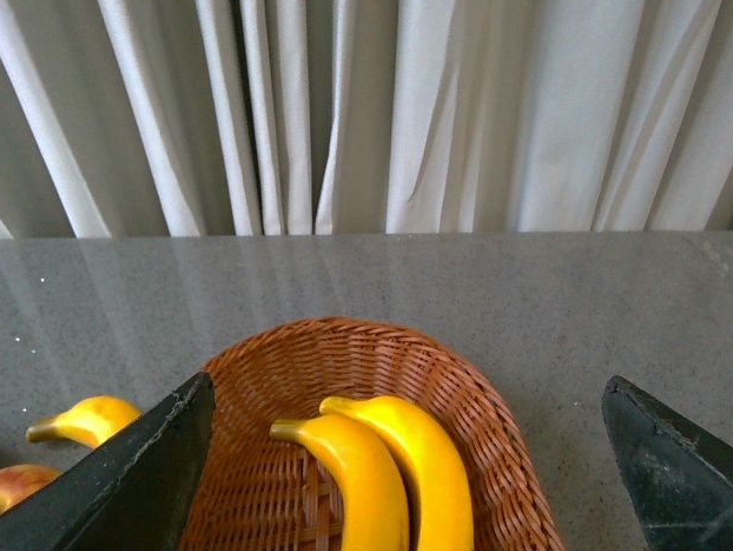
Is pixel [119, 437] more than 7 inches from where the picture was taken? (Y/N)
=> N
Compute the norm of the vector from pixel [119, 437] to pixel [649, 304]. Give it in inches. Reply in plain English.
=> Straight-line distance, pixel [119, 437] to pixel [649, 304]: 22 inches.
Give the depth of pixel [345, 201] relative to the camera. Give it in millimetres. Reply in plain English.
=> The distance between the lens and pixel [345, 201] is 648 millimetres.
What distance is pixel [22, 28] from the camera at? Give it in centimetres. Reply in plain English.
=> Measured from the camera, pixel [22, 28] is 52 centimetres away.
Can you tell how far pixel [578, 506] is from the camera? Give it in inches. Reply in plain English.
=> From where the picture was taken, pixel [578, 506] is about 12 inches away.
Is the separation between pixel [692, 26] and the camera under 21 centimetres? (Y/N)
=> N
